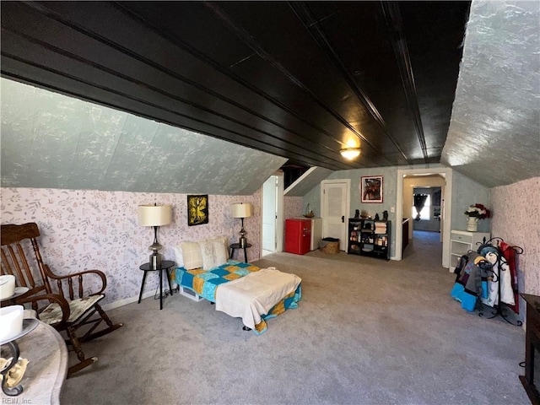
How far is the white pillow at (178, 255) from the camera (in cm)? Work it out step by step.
Endpoints: (176, 244), (180, 267)
Physical size ≈ 33.8 cm
Size in the image = √((180 − 176)² + (267 − 244)²) = 23 px
Focal length ≈ 230 px
Depth = focal length × physical size ÷ size in the image = 230 × 33.8 ÷ 23 = 338.0 cm
